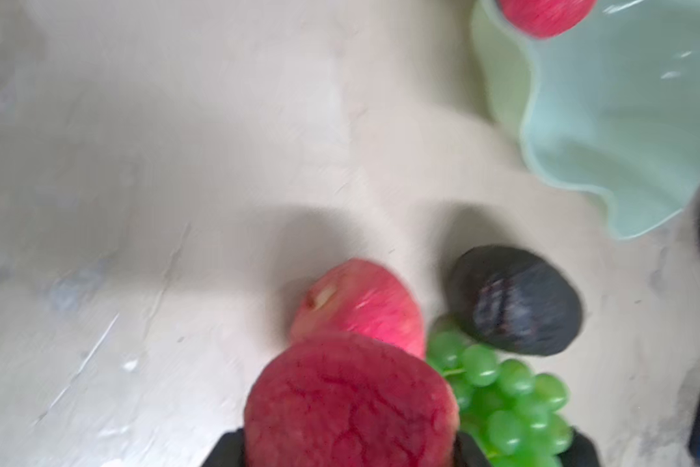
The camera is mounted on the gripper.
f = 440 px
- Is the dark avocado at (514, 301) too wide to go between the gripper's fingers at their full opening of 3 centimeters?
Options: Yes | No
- Yes
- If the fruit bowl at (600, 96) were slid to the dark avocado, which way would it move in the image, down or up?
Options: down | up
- down
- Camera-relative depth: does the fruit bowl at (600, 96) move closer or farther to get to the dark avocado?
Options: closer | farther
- closer
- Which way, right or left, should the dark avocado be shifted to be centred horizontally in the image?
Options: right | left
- left
